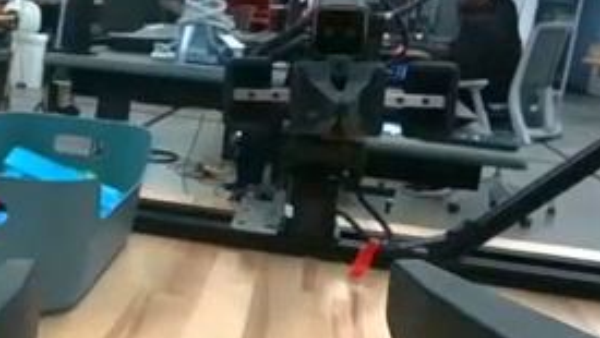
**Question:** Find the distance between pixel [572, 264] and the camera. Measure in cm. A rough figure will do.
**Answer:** 84

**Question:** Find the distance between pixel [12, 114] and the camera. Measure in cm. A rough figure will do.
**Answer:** 73

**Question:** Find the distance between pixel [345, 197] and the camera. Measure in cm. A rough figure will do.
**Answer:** 84

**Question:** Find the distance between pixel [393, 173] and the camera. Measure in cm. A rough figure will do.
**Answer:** 120

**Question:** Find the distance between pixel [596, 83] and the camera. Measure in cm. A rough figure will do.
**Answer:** 549

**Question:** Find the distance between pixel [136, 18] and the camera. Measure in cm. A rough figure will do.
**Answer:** 150

